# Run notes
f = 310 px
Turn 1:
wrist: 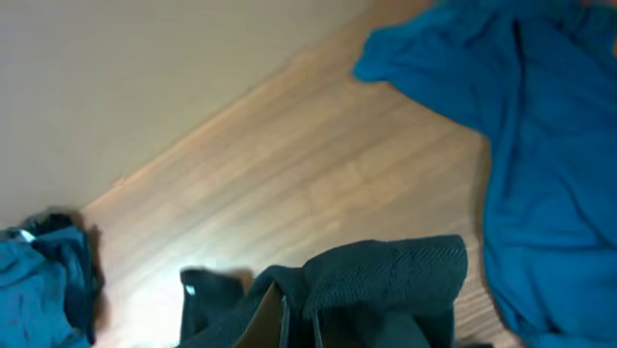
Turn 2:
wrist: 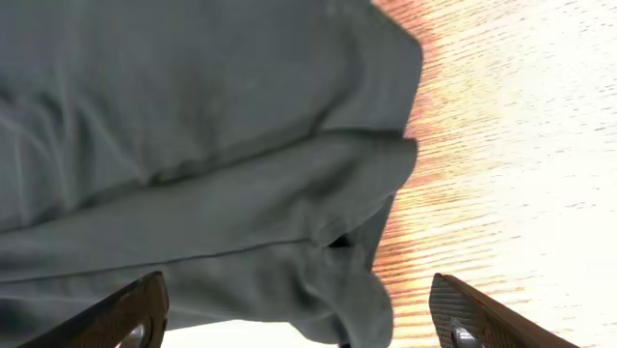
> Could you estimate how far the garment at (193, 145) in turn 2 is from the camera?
18.6 centimetres
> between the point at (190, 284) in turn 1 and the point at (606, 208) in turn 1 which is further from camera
the point at (190, 284) in turn 1
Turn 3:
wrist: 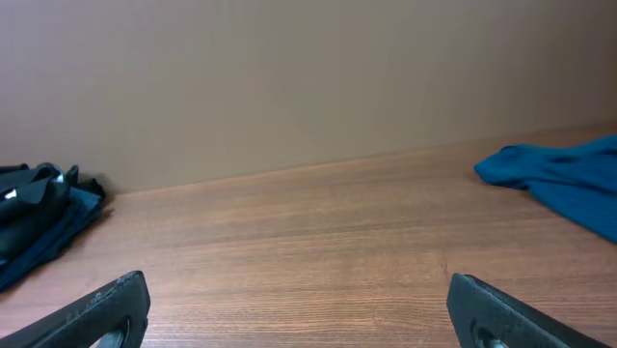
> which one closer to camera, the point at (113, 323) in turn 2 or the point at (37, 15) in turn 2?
the point at (113, 323) in turn 2
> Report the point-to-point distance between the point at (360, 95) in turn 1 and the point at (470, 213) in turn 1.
29.1 centimetres
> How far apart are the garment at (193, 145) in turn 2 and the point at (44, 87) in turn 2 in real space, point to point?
10.4 centimetres
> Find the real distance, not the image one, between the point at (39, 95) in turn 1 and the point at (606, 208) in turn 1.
85.3 centimetres
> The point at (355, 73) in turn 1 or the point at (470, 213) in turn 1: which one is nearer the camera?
the point at (470, 213) in turn 1
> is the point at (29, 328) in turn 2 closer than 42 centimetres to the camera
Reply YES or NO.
YES
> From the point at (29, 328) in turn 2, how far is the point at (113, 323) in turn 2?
26.6 centimetres
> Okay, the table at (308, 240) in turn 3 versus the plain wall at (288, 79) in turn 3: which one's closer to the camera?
the table
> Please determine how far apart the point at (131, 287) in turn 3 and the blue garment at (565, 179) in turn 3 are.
49.2 centimetres
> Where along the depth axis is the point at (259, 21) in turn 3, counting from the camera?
51.6 centimetres
